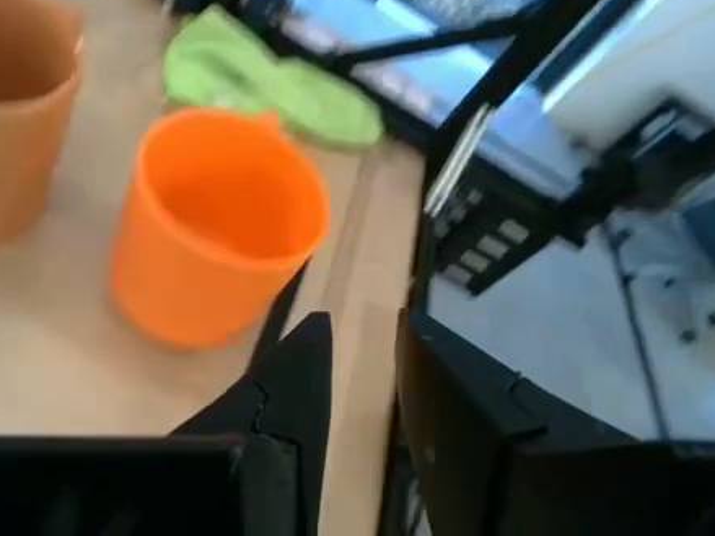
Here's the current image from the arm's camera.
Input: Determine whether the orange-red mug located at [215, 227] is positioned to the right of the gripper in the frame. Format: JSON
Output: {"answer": false}
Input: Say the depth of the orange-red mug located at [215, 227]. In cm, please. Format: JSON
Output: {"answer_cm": 28.7}
